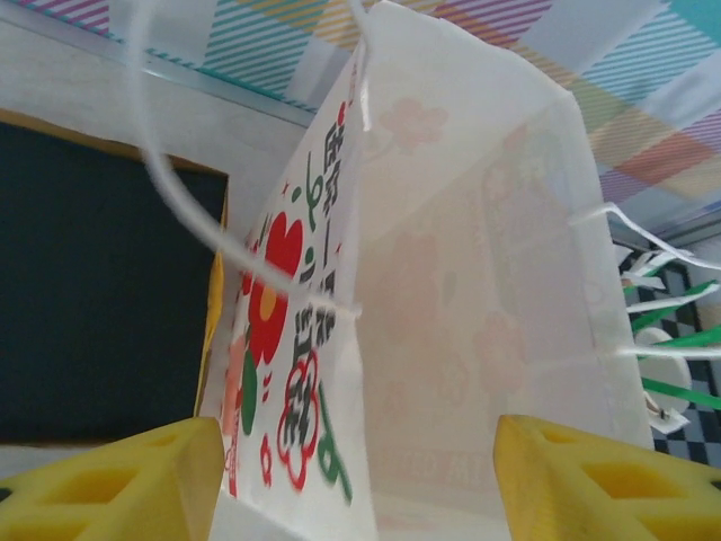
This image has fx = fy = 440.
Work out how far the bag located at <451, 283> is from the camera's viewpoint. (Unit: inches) About 11.5 inches
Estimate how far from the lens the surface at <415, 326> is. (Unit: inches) About 12.8 inches
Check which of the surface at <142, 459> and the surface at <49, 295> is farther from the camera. The surface at <49, 295>
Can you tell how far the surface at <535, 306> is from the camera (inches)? About 8.8 inches
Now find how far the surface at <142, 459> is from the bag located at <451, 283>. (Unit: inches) About 9.5 inches
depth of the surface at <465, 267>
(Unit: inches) About 11.0 inches
